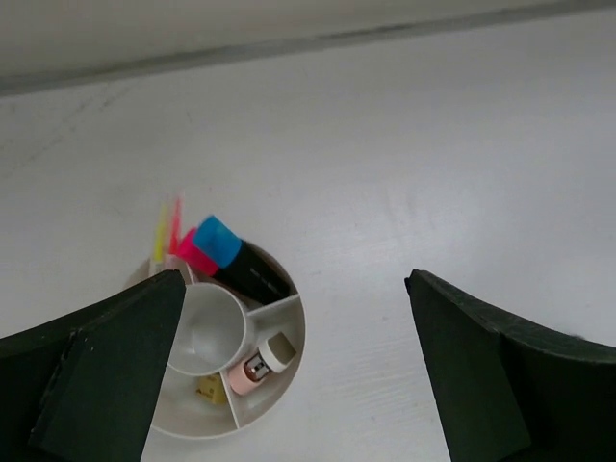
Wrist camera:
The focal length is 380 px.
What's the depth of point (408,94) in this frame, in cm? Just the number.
45.5
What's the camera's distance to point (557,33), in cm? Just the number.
49.5
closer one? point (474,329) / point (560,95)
point (474,329)
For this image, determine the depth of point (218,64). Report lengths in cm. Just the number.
45.4
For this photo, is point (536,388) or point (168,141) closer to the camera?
point (536,388)
